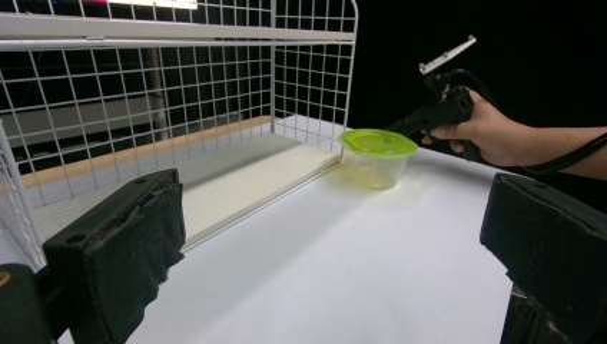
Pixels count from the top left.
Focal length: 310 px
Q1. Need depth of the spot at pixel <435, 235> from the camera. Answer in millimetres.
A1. about 351 millimetres

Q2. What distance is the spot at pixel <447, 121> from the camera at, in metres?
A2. about 0.449 metres

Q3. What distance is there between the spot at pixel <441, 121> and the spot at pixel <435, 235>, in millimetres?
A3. about 184 millimetres

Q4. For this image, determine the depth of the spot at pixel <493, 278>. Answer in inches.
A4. about 11.6 inches

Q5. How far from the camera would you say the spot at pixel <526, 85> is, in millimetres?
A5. about 582 millimetres

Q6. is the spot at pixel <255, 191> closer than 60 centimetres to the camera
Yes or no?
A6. yes

